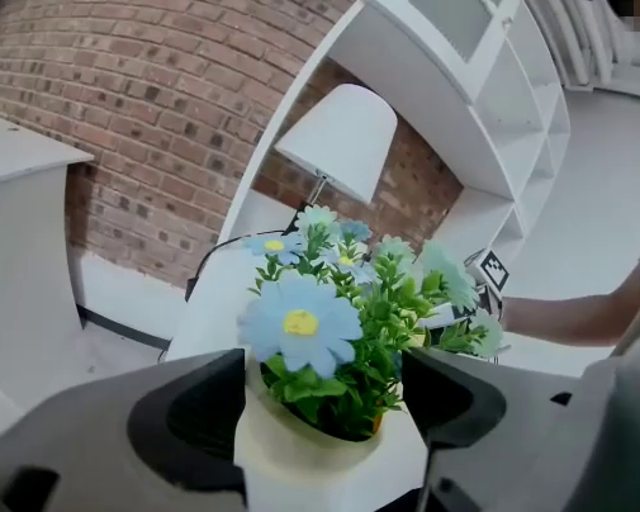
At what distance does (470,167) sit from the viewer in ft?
1.647

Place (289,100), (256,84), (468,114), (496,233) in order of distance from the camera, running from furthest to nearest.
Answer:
(496,233) > (256,84) > (468,114) > (289,100)

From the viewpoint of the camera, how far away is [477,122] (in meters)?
0.304

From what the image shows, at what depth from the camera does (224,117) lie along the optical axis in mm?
447

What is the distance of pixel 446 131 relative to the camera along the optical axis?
1.374 ft

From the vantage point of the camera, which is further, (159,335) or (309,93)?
(159,335)

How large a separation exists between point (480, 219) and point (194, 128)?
98.2 cm

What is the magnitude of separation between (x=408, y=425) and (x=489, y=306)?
19.0 centimetres

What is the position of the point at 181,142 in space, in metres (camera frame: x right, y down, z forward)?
(-0.410, -0.334, 0.446)

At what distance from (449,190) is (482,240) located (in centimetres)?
31.7

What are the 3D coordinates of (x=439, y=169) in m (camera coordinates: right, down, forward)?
(0.494, -0.365, 0.674)

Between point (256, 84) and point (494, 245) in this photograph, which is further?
point (494, 245)

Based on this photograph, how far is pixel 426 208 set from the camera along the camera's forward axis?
0.752 metres

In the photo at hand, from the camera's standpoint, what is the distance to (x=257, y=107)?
456mm

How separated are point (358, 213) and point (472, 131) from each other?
1.466 feet

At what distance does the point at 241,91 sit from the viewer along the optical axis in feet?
1.388

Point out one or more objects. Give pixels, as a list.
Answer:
- small cream flower pot (300, 449)

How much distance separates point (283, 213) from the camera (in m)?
0.545
